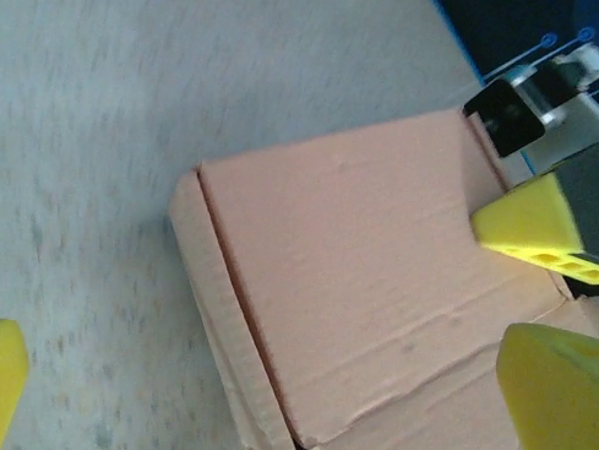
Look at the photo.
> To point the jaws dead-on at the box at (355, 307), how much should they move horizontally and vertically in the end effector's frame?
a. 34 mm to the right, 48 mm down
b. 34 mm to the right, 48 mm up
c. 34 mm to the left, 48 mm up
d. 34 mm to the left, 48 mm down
a
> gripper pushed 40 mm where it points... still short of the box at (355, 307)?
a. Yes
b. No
a
